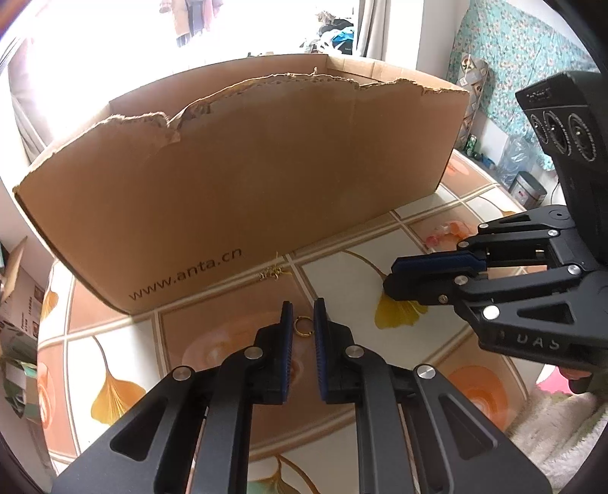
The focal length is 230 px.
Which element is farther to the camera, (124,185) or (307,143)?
(307,143)

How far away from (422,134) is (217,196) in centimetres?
14.1

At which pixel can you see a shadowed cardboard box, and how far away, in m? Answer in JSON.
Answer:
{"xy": [243, 182], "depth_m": 0.100}

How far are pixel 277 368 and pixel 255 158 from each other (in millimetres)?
84

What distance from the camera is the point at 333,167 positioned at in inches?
4.72

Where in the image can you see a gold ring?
(304, 334)

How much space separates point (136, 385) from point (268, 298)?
0.335 feet

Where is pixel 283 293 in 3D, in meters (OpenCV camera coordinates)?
(-0.011, 0.025, 0.140)

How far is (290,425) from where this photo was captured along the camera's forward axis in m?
0.092

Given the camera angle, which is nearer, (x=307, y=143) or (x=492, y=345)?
(x=492, y=345)

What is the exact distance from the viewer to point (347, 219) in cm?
16.4

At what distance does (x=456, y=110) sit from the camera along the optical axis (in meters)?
0.131

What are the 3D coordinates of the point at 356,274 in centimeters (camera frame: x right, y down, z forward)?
(3.5, 1.5, 14.9)

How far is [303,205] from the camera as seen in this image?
0.131 meters

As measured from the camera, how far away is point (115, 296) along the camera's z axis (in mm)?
104

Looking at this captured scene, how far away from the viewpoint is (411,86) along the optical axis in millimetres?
99

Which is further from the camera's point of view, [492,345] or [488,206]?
[488,206]

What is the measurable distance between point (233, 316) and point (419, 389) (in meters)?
0.106

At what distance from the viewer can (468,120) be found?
3.846 feet
